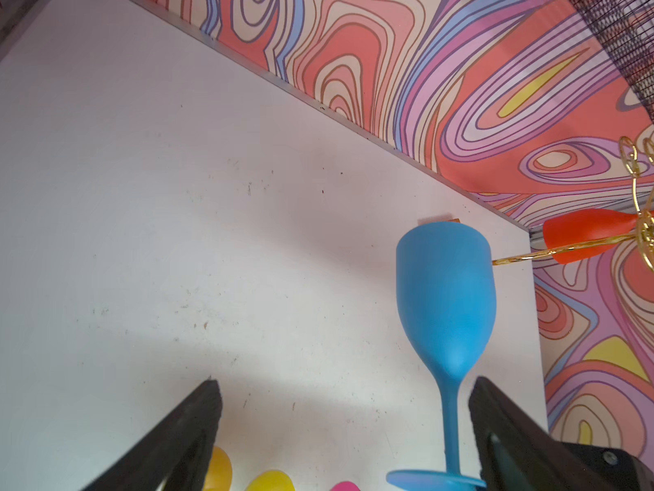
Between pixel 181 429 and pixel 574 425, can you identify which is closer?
pixel 181 429

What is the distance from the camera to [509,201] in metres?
0.746

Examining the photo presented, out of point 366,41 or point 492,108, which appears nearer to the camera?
point 366,41

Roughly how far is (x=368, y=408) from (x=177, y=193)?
426 mm

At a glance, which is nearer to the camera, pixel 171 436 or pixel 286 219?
pixel 171 436

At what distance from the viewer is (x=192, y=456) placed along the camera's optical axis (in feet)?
0.276

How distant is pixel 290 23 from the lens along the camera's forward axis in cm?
45.5

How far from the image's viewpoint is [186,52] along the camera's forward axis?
17.91 inches

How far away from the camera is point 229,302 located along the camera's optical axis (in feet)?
1.294

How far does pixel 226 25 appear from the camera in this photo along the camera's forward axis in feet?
1.560

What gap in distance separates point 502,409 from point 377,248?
1.519 feet

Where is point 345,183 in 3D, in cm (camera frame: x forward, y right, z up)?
(53.6, 3.8, 11.5)

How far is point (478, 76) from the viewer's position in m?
0.473

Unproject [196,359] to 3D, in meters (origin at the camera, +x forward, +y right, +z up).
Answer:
(0.363, -0.165, -0.136)

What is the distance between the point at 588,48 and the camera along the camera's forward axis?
40.2 centimetres

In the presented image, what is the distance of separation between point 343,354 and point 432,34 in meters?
0.507

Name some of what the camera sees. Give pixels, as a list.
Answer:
- red glass (583, 231)
- wine glass rack (651, 237)
- blue wine glass (447, 289)

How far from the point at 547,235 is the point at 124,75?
0.723 metres
